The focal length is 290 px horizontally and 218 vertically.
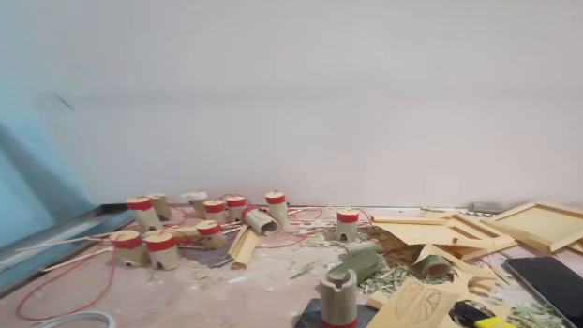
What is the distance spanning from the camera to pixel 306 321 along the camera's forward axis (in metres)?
0.271

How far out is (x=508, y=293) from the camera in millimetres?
260

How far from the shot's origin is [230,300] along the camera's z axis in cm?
32.9

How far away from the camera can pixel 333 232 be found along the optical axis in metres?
0.467

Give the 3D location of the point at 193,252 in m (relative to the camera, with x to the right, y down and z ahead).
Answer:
(-0.148, 0.182, 0.461)

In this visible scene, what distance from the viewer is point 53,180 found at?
83.9 centimetres

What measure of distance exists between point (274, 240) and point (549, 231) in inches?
17.08

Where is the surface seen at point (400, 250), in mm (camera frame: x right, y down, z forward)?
(161, 168, 389)

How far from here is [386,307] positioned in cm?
14.8

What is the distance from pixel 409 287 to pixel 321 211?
1.399 feet

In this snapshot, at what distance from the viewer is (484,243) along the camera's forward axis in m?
0.320

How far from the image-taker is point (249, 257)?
41.8 centimetres

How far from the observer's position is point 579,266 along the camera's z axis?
0.956 ft

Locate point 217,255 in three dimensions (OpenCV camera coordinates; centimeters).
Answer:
(-11.0, 18.4, 44.2)
